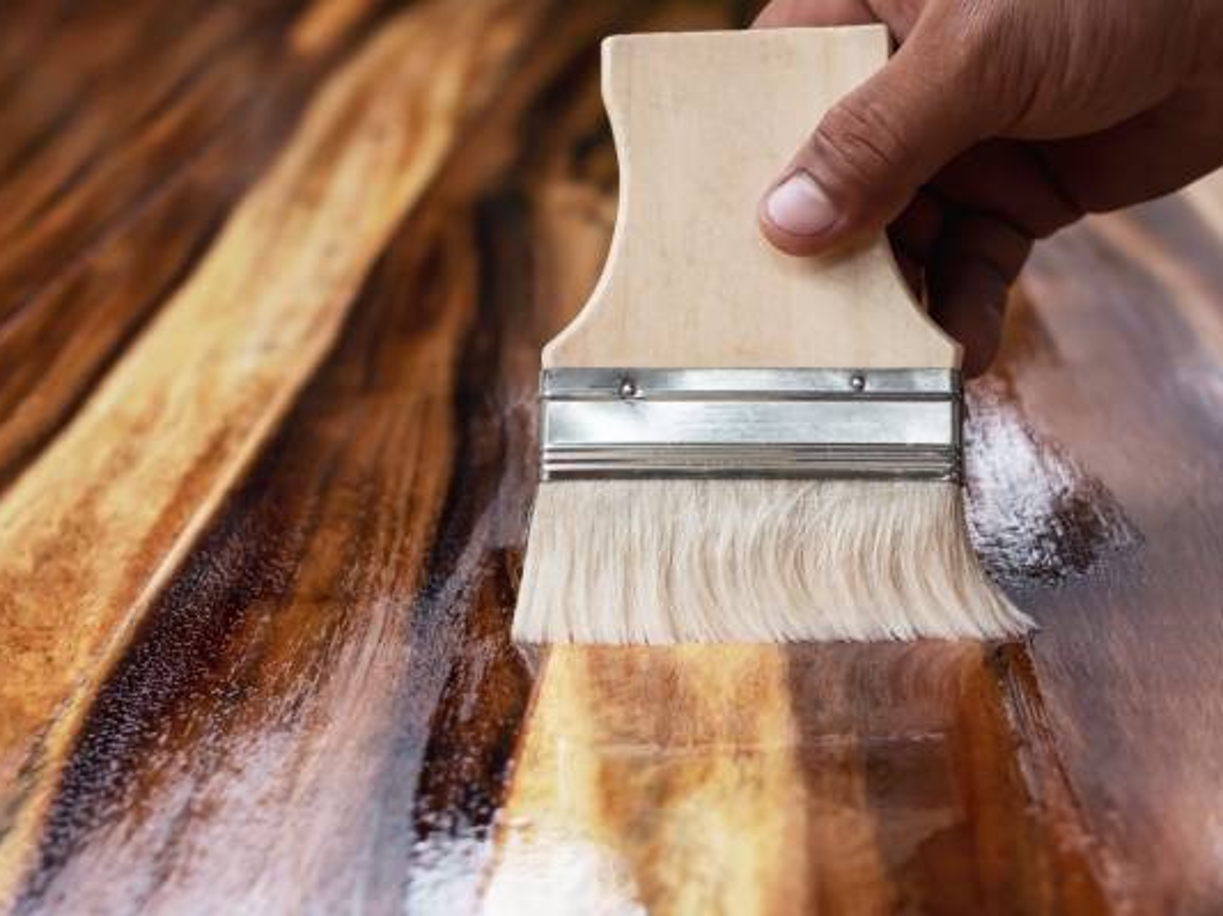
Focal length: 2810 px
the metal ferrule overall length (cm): 8.7
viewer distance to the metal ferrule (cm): 59.0
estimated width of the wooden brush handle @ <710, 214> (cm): 7.2
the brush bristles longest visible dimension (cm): 9.3
